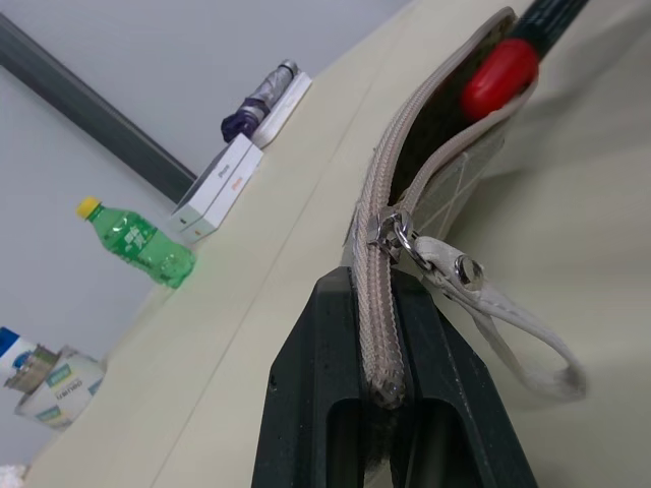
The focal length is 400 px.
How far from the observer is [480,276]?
71mm

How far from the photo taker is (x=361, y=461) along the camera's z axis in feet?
0.20

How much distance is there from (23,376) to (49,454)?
9.8 cm

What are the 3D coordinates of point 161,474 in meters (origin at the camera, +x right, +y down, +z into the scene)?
(-0.106, 0.149, 0.259)

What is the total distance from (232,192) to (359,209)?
0.54 metres

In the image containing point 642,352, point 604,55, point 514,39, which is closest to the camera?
point 642,352

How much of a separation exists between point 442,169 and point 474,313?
0.05 meters

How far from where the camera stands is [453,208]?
136 mm

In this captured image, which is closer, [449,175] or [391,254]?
[391,254]

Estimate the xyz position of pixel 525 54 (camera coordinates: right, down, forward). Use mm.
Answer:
(70, -67, 138)

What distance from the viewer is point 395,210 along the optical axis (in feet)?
0.27

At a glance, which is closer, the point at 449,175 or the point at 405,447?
the point at 405,447

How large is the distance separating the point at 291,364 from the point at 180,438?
25.4 centimetres

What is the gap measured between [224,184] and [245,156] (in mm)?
68

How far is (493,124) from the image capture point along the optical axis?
0.13 m

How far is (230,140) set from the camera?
678 millimetres

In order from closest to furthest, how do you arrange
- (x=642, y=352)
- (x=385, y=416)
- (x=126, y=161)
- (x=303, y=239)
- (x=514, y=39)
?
1. (x=385, y=416)
2. (x=642, y=352)
3. (x=514, y=39)
4. (x=303, y=239)
5. (x=126, y=161)

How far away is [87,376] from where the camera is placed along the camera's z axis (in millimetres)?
493

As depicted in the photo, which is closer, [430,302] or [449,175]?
[430,302]

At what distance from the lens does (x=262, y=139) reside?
67.8cm

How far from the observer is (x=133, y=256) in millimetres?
493

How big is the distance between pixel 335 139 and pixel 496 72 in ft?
1.04

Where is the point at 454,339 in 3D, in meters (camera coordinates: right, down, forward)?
(0.022, 0.015, 0.066)
